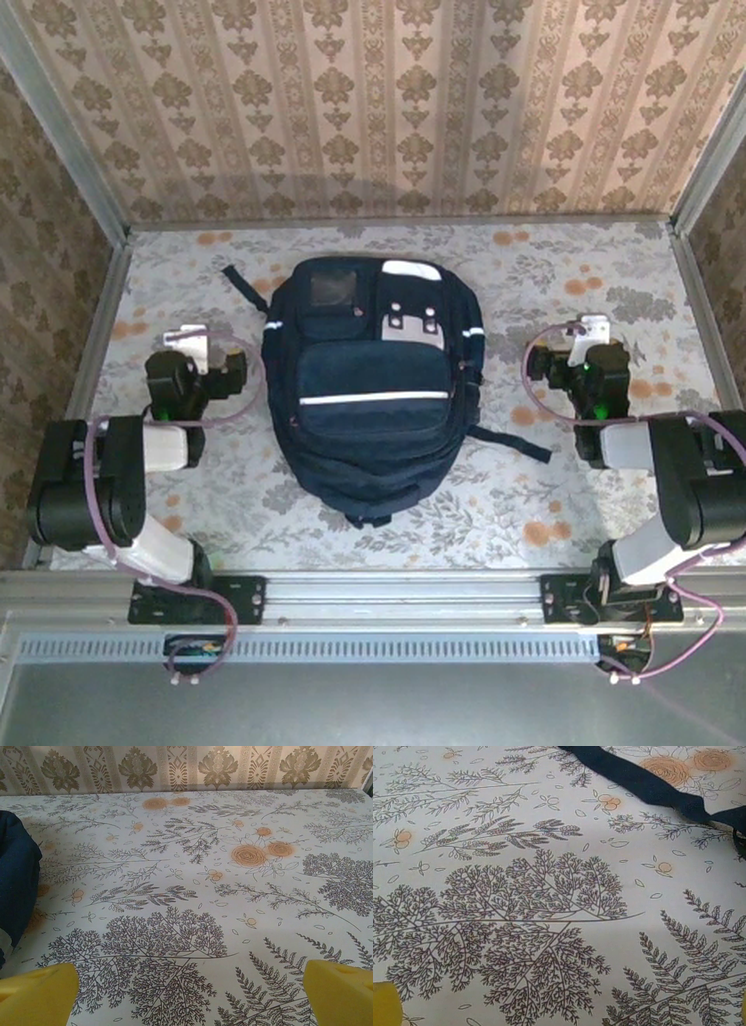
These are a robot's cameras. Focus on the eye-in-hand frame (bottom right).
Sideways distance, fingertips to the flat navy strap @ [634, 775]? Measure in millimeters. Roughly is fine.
About 48 millimetres to the right.

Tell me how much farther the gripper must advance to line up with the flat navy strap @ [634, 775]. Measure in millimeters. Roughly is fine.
About 191 millimetres, forward only.

